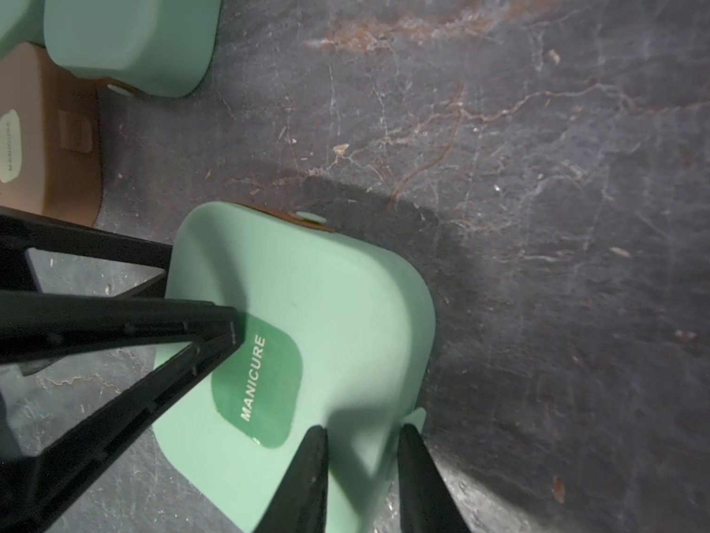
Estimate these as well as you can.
[request] what's the forward distance to the brown case seen at (40, 136) from the fingertips along the approach axis
a. 19.1 cm
b. 9.3 cm
c. 27.3 cm
d. 13.4 cm
[reply] d.
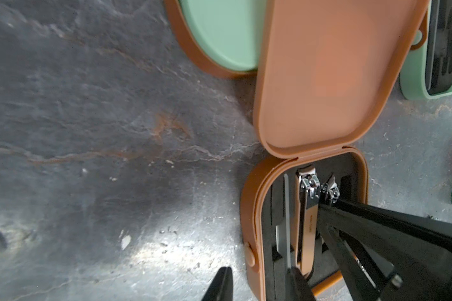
[request] what's the forward distance to the mint case seen at (220, 24) from the fingertips along the approach axis
a. 3.8 cm
b. 1.8 cm
c. 0.4 cm
d. 0.8 cm
[reply] a.
